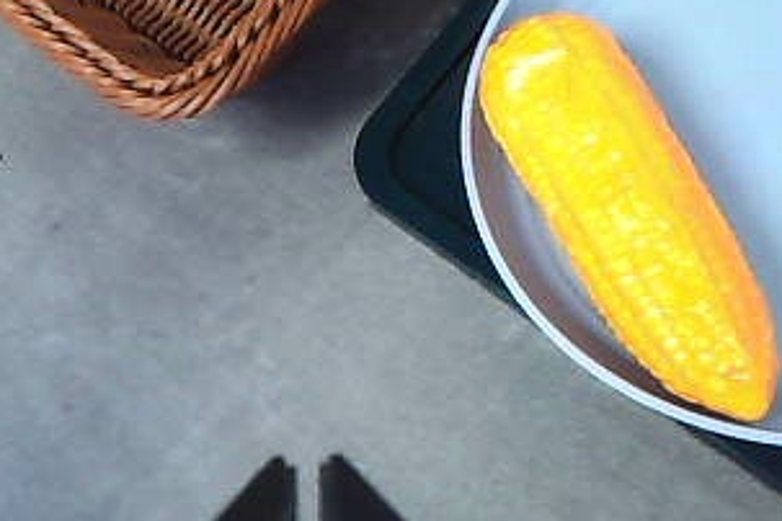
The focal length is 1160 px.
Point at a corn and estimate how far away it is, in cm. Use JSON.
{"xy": [581, 130], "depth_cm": 33.5}
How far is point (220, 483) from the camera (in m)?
0.380
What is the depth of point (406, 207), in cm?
39.1
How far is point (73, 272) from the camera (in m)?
0.427
